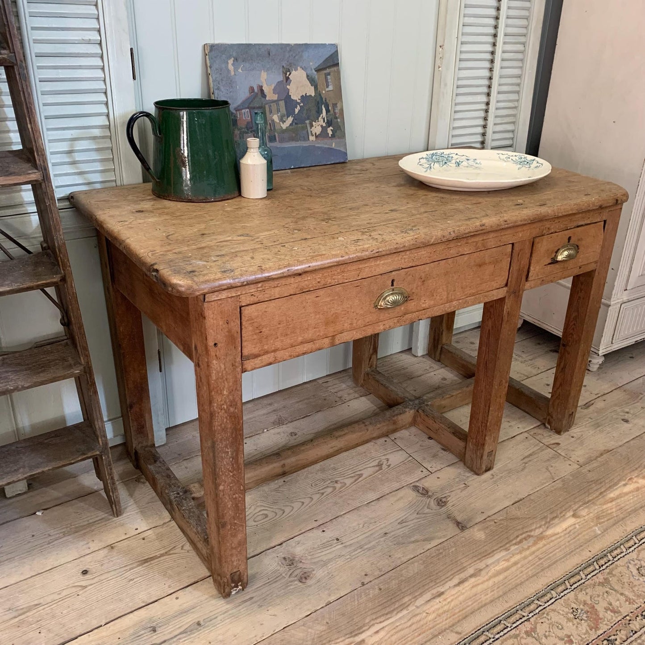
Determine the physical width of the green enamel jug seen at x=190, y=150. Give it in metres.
About 0.310m
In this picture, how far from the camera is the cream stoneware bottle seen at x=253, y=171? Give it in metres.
About 2.636m
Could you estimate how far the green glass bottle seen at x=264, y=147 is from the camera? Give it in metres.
About 2.672m
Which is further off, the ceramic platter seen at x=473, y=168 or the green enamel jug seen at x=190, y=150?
The ceramic platter
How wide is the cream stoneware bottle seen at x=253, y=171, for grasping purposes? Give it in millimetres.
About 72mm
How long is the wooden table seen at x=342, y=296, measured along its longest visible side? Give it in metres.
About 1.357m
